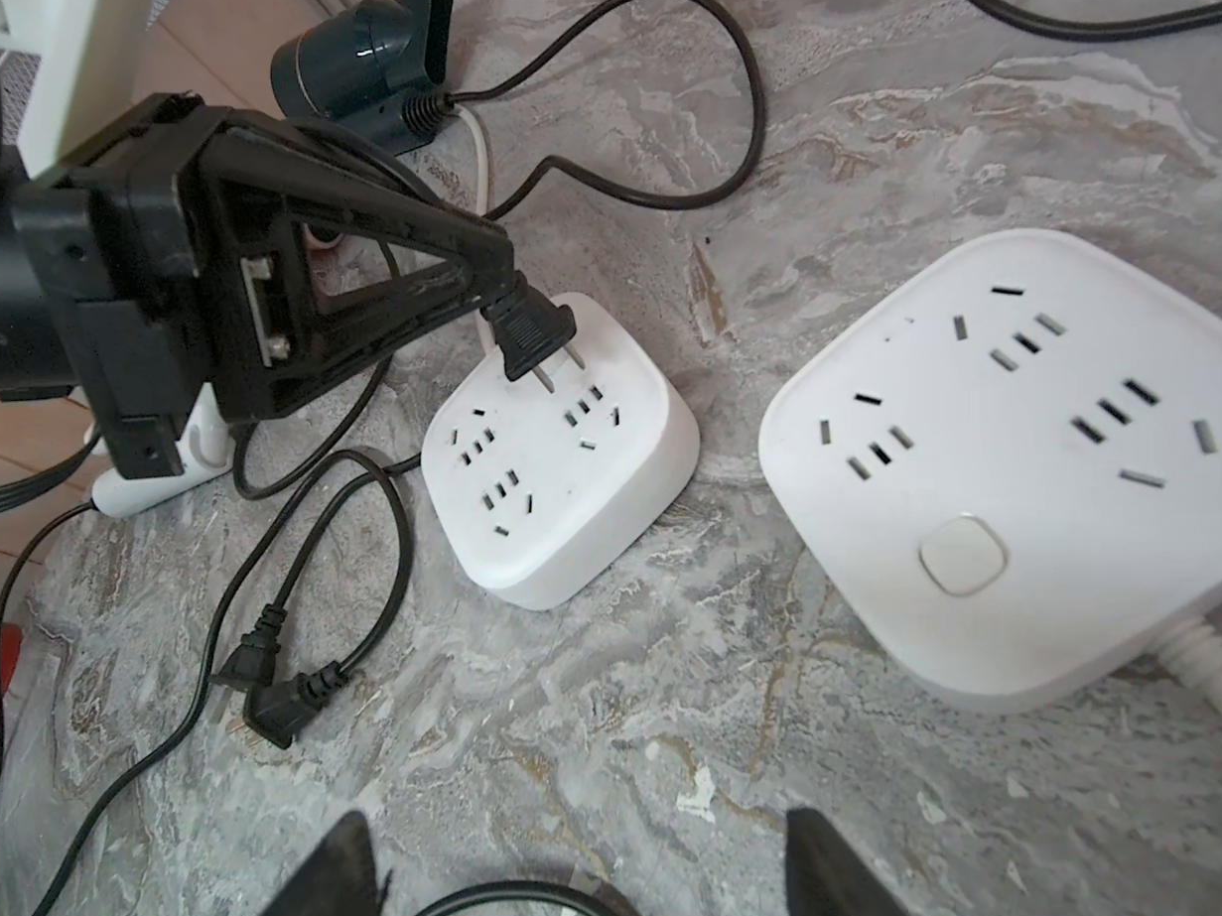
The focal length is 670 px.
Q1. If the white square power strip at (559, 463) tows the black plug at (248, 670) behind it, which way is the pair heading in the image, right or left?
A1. Right.

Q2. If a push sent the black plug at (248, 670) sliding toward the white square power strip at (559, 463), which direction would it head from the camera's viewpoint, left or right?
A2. Right.

